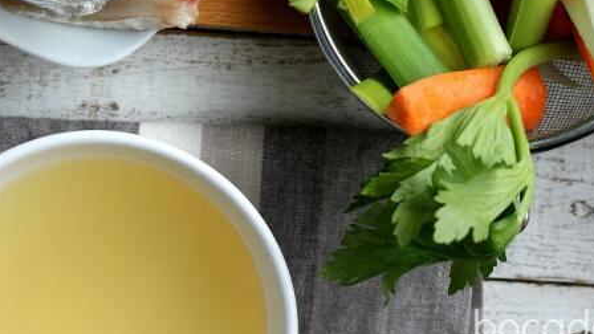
the chopped vegetable @ x=448, y=192 length (mm) ... 133
the carrot stick @ x=463, y=96 distance from lens (mm) ... 741
the carrot stick @ x=463, y=96 span (mm) ... 70
the chopped vegetable @ x=448, y=192 range from camera (mm) ... 676
